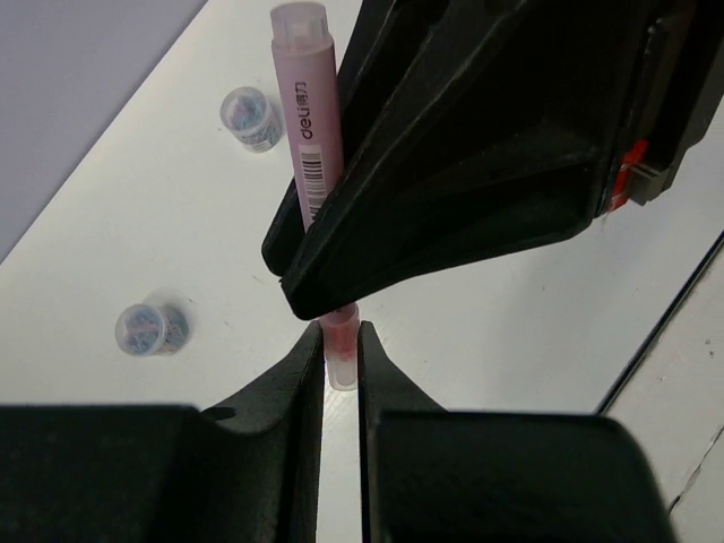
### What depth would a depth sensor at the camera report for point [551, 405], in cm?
45.3 cm

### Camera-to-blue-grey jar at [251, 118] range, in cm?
51.4 cm

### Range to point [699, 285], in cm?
44.4 cm

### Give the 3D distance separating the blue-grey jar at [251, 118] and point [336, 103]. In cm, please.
46.5 cm

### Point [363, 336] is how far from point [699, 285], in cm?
46.9 cm

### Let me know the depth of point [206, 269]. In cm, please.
54.6 cm

